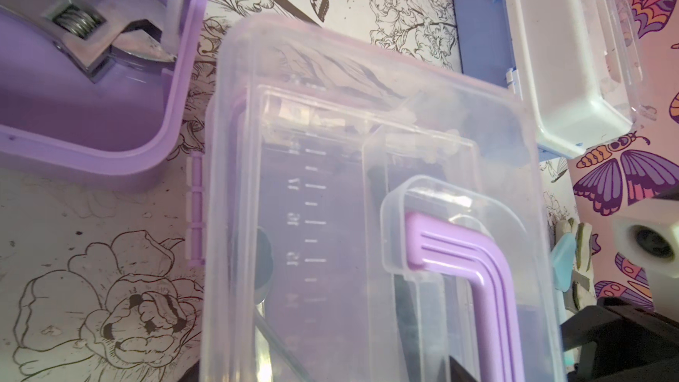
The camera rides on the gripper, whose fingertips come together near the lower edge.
[request] How far forward must the end effector still travel before its fingertips come level with the lilac handle? Give it in centimeters.
[reply] 1.4 cm
[request] Check: the lilac handle lies to the left of the end effector? (yes/no)
[reply] no
